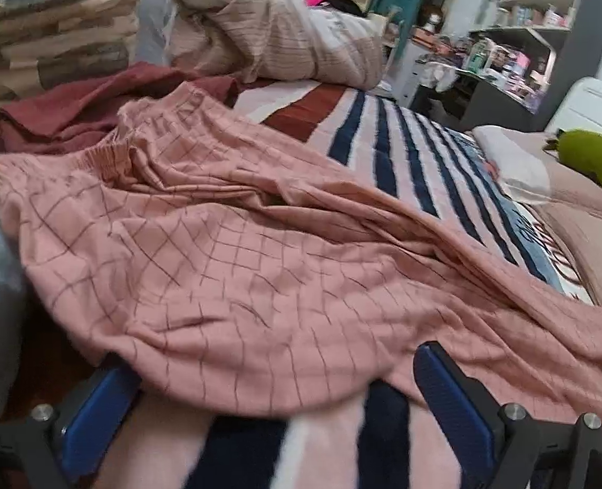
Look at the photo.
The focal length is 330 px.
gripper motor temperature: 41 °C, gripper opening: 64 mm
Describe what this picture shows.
A pink garment with a dark grid pattern lies crumpled on a bed with striped bedding, with gripper fingers in front and a cluttered desk in the background.
Ranking the pillow at (513, 162) and the spot at pixel (268, 284) by distance from the camera, which comes out farther?
The pillow at (513, 162) is the more distant one.
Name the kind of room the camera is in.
A bedroom
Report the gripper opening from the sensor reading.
The gripper opening is 64 mm.
